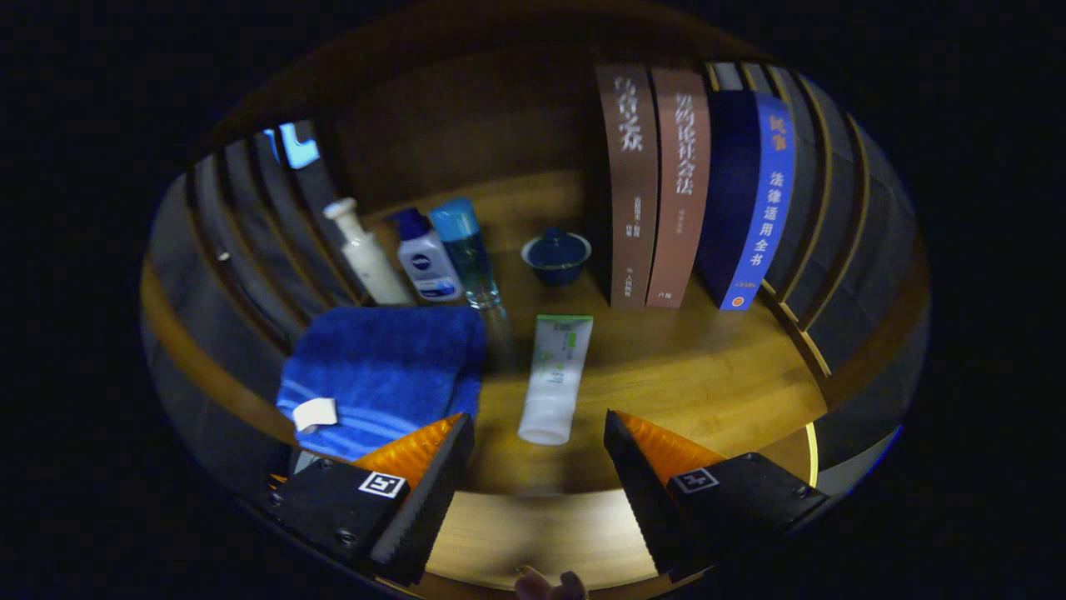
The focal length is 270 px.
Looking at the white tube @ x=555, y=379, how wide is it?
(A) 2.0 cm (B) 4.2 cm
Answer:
(B)
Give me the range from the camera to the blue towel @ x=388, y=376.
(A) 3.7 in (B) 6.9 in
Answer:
(B)
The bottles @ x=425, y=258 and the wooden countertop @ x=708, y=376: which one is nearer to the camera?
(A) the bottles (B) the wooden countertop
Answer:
(B)
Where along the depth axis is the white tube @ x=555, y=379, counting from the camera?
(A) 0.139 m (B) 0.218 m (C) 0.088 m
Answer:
(B)
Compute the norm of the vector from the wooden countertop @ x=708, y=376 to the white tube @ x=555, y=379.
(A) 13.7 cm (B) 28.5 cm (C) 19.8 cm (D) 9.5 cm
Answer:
(A)
